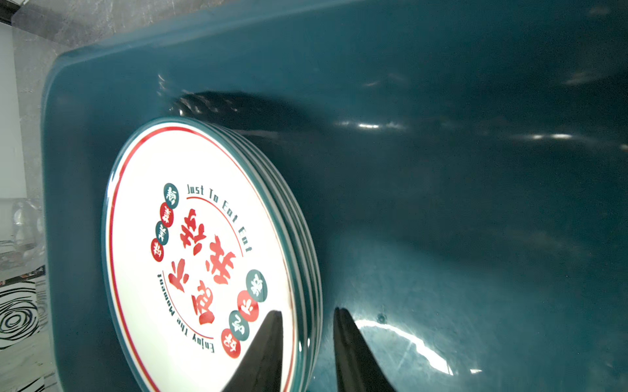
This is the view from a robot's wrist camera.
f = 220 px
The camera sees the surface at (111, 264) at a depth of one hundred ninety millimetres.
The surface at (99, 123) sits one hundred seventy-two millimetres from the camera.
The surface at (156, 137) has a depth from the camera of one hundred forty-six millimetres.
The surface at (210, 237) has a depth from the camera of one hundred forty-nine millimetres.
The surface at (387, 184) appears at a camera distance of one hundred twenty millimetres.
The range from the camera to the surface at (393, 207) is one hundred twenty millimetres.
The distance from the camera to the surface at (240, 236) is one hundred thirty-four millimetres.
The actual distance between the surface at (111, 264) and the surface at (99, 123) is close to one hundred ten millimetres.
